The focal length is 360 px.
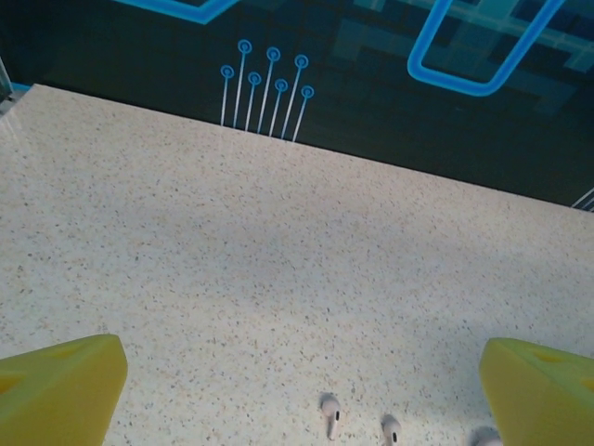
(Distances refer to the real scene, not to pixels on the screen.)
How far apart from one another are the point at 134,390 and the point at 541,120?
0.596m

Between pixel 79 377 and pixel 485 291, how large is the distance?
0.489m

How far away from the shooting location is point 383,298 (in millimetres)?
421

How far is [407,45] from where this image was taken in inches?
17.31

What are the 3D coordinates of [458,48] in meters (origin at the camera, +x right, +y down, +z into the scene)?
(0.199, -0.213, 0.439)

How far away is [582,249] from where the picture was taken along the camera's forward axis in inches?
22.15

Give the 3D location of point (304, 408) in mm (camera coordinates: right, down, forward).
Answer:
(7, 170, 328)

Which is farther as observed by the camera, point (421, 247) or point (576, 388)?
point (421, 247)

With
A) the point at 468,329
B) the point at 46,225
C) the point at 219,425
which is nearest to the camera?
the point at 219,425

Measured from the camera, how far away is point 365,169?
1.828ft

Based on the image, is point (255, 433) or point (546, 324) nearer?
point (255, 433)

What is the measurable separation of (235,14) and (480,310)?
466 mm

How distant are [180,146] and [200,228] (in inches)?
5.60

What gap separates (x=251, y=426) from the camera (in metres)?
0.309

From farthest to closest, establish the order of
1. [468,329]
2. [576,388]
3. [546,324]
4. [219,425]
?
[546,324] > [468,329] > [219,425] > [576,388]

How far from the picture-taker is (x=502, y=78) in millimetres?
463

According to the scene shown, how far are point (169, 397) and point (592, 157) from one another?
2.156ft

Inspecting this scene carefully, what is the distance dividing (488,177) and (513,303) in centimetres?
22.0

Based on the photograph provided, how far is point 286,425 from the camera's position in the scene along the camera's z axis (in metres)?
0.317

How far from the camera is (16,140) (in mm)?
437

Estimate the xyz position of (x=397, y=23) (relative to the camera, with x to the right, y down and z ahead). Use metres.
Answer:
(0.119, -0.234, 0.422)

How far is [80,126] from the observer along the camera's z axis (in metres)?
0.474

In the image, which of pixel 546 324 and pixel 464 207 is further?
pixel 464 207
